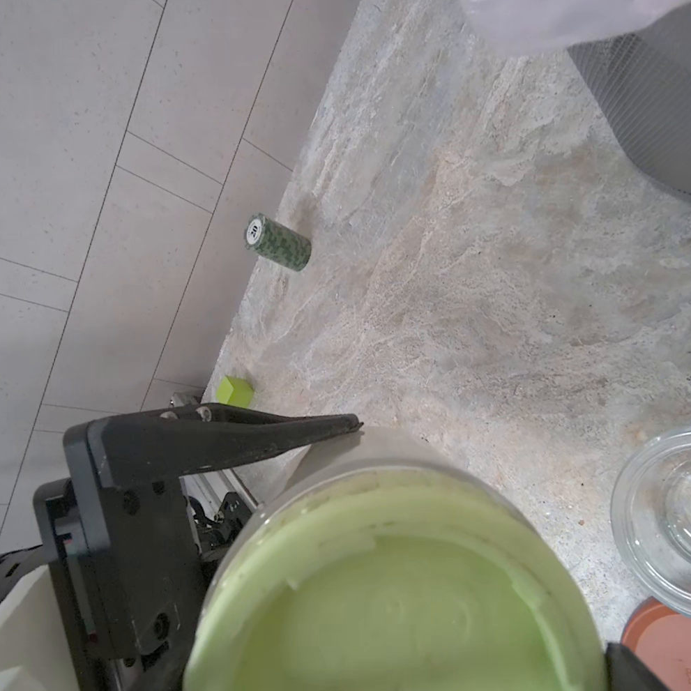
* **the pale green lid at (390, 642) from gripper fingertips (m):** 0.004
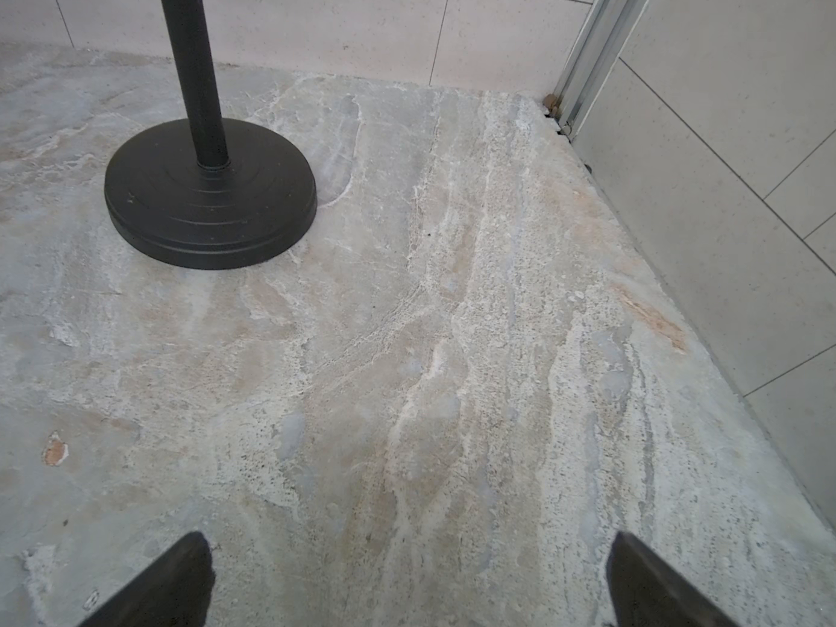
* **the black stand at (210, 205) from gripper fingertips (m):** 0.194
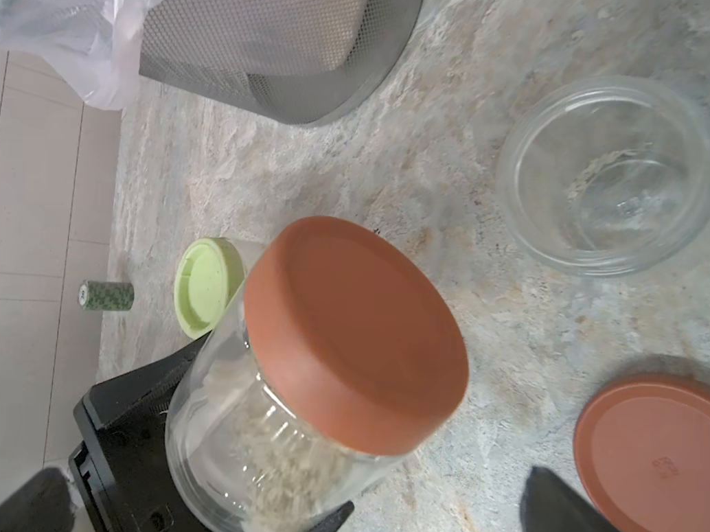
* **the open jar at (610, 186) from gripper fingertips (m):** 0.279
